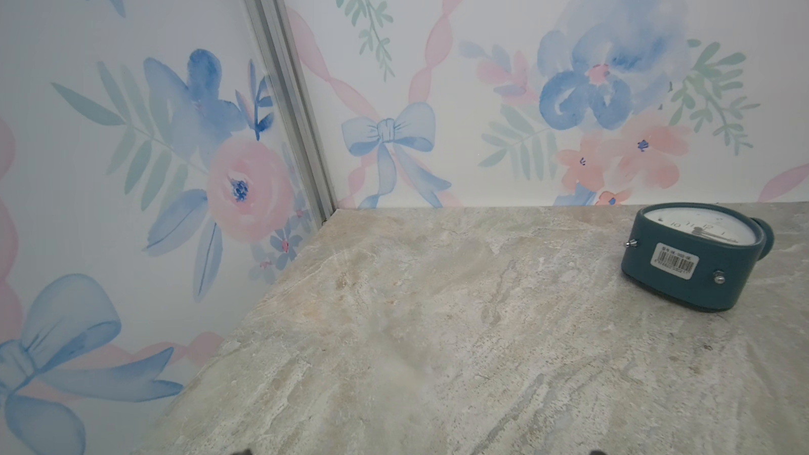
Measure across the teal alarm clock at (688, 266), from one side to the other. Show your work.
Physical span: about 9.2 cm
Edges: (675, 301), (714, 205)
Span in the image = sqrt((714 - 675)^2 + (301 - 205)^2) = 104 px
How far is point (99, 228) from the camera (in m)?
0.28
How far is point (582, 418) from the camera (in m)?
0.22
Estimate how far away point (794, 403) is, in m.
0.21
